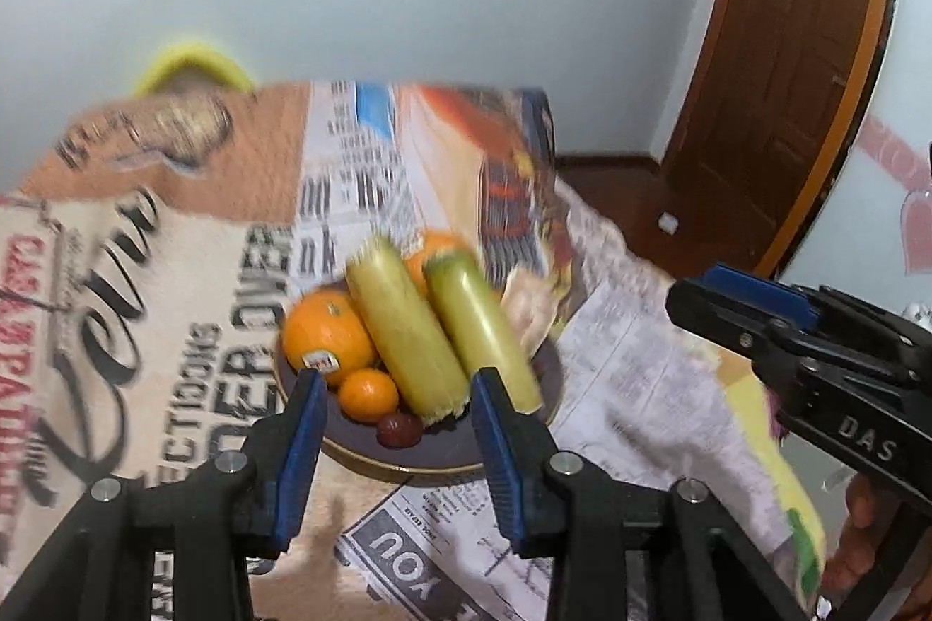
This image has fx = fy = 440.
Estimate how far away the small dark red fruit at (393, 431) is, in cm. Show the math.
Real size ≈ 2.7 cm
Edge pixels: (376, 434), (422, 427)
Size in pixels = sqrt((422 - 376)^2 + (434 - 427)^2) = 47 px
Depth = focal length * real size / size in pixels = 440 * 2.7 / 47 = 25.3 cm
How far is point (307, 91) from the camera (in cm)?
55.8
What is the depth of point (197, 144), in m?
0.439
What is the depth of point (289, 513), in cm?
7.2
